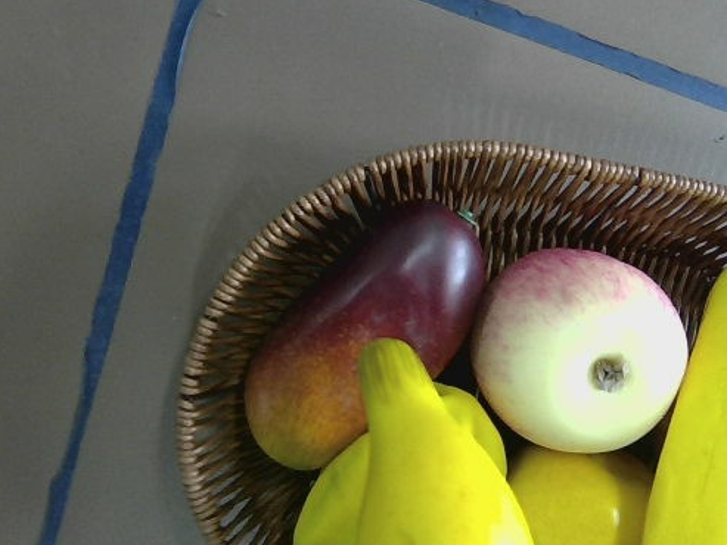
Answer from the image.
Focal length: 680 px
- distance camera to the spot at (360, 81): 0.289 m
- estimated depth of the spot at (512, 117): 0.299 m
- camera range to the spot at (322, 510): 0.258 m
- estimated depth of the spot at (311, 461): 0.268 m
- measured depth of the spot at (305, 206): 0.253 m
